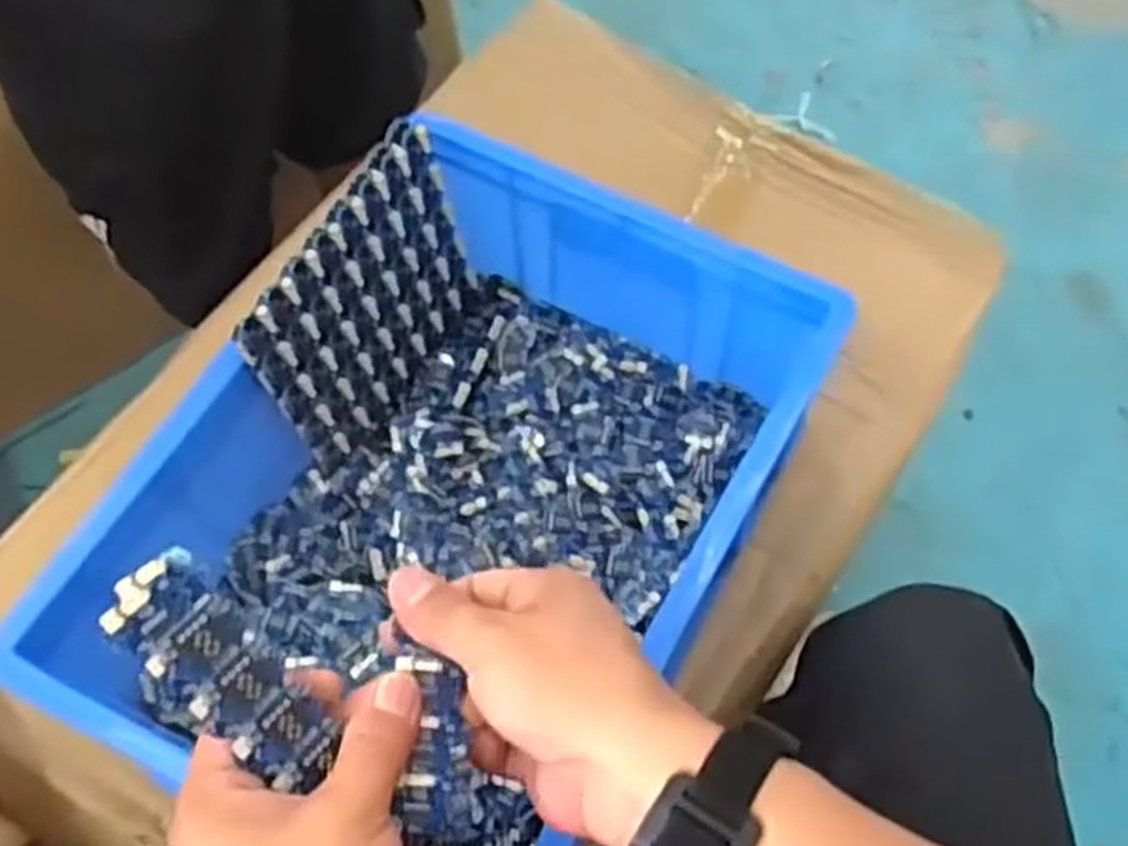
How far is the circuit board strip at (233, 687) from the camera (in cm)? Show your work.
Edges: (119, 580), (315, 788)
Real size: about 10.3 cm
Size in pixels = sqrt((315 - 119)^2 + (788 - 580)^2) = 286 px
Focal length: about 1060 px
Distance from the camera = focal length * real size / size in pixels = 1060 * 10.3 / 286 = 38.2 cm
